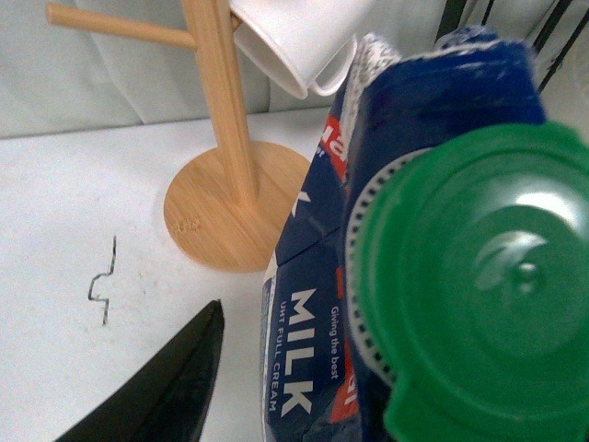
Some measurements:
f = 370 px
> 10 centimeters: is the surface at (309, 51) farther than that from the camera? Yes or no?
yes
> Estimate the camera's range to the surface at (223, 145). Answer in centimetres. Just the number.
23.0
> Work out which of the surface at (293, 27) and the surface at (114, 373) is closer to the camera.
surface at (293, 27)
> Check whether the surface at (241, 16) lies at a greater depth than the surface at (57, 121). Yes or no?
no
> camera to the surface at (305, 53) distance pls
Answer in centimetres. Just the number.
18.6
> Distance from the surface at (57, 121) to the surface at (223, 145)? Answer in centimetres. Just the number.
19.8
